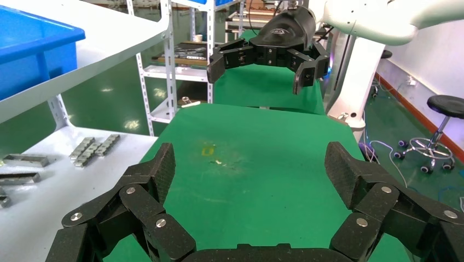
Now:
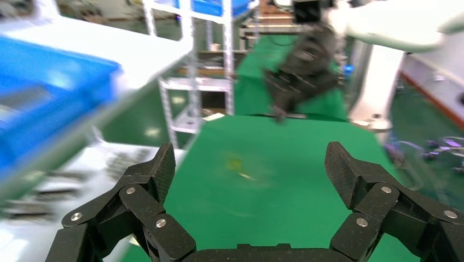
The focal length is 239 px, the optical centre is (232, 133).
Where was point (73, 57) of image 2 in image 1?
[29, 19]
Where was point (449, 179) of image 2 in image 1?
[414, 177]
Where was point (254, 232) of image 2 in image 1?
[225, 218]
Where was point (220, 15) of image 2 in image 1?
[204, 3]
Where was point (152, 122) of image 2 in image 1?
[130, 112]
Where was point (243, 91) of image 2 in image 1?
[224, 82]
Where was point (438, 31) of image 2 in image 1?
[411, 24]
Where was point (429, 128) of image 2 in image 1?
[401, 129]
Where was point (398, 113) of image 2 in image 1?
[373, 114]
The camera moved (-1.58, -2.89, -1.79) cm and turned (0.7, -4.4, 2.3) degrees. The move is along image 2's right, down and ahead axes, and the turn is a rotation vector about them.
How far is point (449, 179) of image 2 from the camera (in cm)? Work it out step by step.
In image 1: (414, 177)
Lens distortion: small
With the camera's turn undone = (414, 177) rotated by (-0.7, 4.4, -2.3) degrees = (447, 175)
Parallax in y = 175 - 179 = -4 px, too small to triangulate
Estimated depth ≈ 164.7 cm
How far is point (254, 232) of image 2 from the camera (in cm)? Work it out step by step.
In image 1: (225, 218)
Lens distortion: small
With the camera's turn undone = (225, 218) rotated by (-0.7, 4.4, -2.3) degrees = (247, 221)
Parallax in y = 221 - 232 = -11 px
Pixels from centre = 221 - 133 = 88 px
Depth = (focal length · move down - pixels from centre · move ahead) / parallax = (239 · (-2.89) - 88 · (-1.79)) / (-11) = (-690.71 - (-157.52)) / (-11) = -533.19 / (-11) = 48.5 cm
